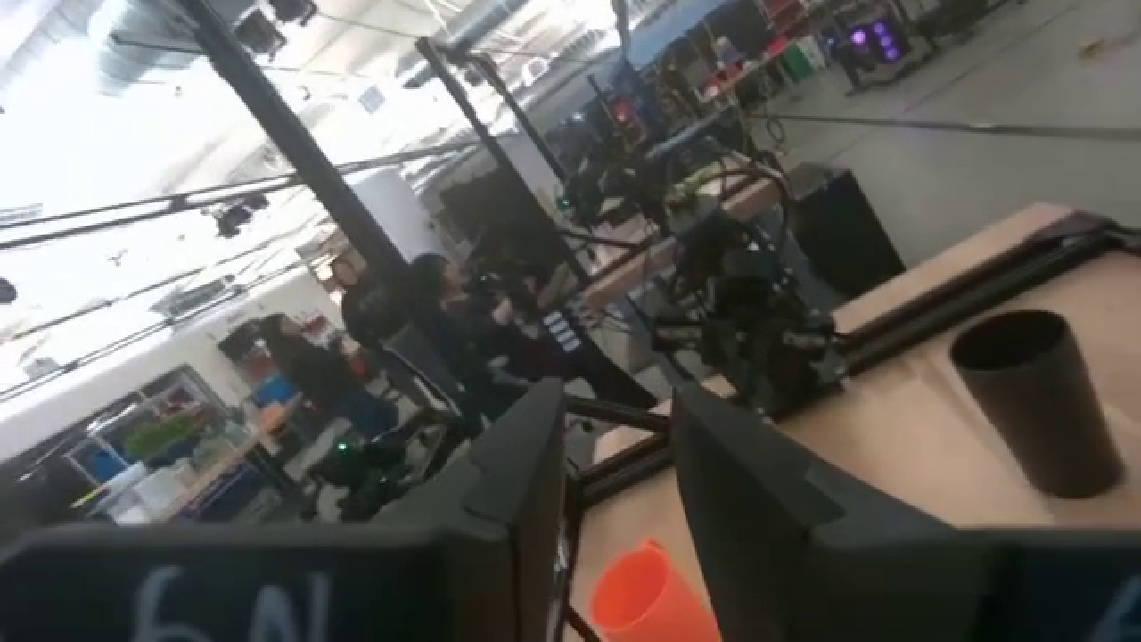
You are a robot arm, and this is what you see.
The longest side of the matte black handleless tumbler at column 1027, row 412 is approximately 5.7 inches.
